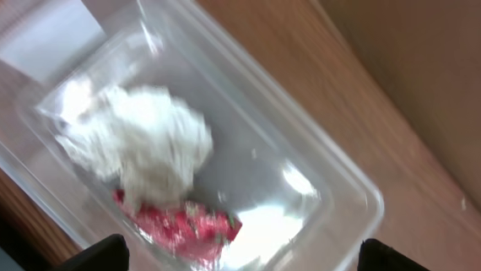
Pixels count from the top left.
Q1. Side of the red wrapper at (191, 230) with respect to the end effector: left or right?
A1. left

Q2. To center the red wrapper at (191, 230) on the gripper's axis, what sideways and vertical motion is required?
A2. 5.3 cm left / 12.4 cm down

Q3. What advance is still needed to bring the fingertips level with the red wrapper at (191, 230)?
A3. 14.7 cm

